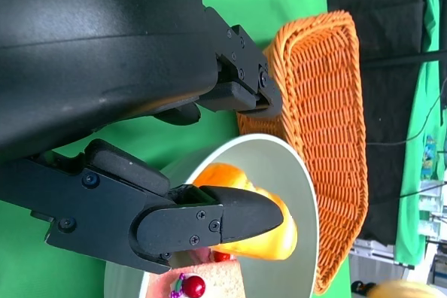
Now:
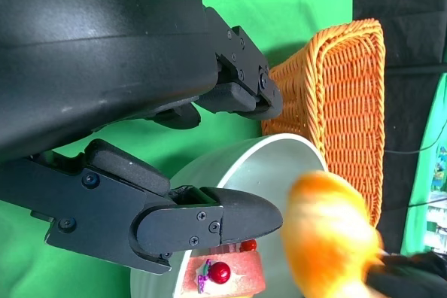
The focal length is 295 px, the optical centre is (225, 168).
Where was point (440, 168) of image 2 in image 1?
[428, 157]
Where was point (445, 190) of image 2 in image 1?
[435, 178]
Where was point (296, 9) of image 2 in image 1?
[267, 6]
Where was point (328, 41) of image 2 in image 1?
[295, 33]
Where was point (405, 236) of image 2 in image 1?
[400, 227]
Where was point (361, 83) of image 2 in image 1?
[337, 77]
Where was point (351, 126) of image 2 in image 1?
[331, 120]
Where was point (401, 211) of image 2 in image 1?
[393, 202]
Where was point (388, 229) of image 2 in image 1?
[382, 220]
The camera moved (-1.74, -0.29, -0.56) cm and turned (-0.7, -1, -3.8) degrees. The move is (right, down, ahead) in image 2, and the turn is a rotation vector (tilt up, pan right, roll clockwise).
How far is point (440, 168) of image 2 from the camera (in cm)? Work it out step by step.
Match in image 1: (428, 157)
Lens distortion: small
Without the rotation = (428, 157) rotated by (0.7, 1, 3.8) degrees = (436, 167)
Shift in x = 436 − 440 = -4 px, too small to triangulate
Estimated depth ≈ 90.6 cm
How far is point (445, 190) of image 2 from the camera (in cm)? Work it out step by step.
Match in image 1: (435, 178)
Lens distortion: too large to triangulate
Estimated depth ≈ 92.3 cm
